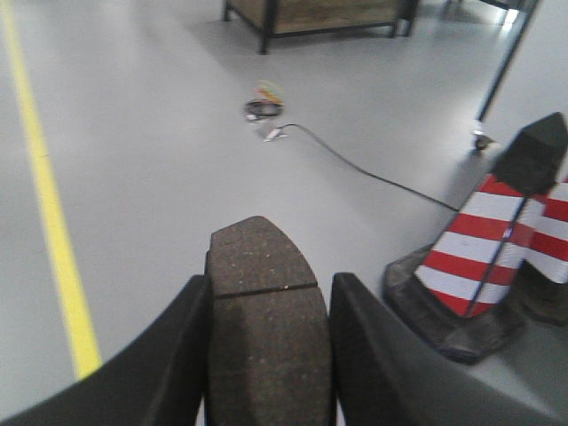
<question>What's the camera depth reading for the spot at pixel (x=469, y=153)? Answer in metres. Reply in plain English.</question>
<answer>About 2.11 meters from the camera.</answer>
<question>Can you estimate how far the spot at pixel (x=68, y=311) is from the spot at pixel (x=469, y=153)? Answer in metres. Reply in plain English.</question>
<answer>1.83 meters or so.</answer>
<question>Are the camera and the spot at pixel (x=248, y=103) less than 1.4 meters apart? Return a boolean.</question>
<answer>False</answer>
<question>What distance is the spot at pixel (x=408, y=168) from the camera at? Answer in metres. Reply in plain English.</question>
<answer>1.97 meters or so.</answer>
